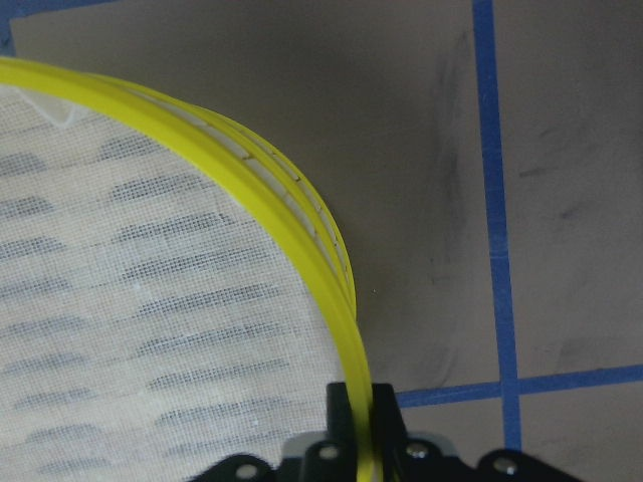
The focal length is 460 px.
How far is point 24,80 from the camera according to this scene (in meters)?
0.113

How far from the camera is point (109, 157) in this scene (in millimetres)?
148

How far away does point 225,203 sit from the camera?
0.494ft

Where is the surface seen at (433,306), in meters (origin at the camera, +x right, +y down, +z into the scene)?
(0.058, 0.038, 0.255)

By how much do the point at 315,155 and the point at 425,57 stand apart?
7.3 cm

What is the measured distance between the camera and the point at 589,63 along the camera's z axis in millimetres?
230

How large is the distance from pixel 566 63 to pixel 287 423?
0.212 metres

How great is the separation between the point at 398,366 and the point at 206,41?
200 millimetres

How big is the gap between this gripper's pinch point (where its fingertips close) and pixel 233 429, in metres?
0.045

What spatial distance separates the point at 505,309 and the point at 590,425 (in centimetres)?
8.8

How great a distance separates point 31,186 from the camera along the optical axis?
0.153m

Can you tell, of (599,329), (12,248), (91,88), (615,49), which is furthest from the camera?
(599,329)

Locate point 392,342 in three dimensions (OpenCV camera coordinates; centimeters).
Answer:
(3.6, 5.9, 26.0)

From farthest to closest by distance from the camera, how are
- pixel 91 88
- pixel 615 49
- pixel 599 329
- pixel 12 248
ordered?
pixel 599 329
pixel 615 49
pixel 12 248
pixel 91 88

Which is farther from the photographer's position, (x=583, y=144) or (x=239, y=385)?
(x=583, y=144)

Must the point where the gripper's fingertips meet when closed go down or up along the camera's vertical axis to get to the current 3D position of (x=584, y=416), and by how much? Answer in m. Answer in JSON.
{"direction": "down", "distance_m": 0.042}

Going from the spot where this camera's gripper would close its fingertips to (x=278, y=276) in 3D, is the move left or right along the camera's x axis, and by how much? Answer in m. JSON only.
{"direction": "left", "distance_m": 0.027}

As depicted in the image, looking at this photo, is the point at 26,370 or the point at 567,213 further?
the point at 567,213

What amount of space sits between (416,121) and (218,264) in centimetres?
13.4

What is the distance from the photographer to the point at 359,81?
0.768 feet

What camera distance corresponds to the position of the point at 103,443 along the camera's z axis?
17.3 cm

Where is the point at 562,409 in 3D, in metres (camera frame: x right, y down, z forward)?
(0.134, 0.098, 0.265)

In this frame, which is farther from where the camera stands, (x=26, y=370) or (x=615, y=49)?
(x=615, y=49)

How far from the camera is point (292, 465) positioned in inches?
4.51

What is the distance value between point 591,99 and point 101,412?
0.262 meters

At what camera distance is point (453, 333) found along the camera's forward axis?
0.258 meters

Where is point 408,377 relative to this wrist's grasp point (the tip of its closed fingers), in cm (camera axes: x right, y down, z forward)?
(3.5, 1.9, 10.4)
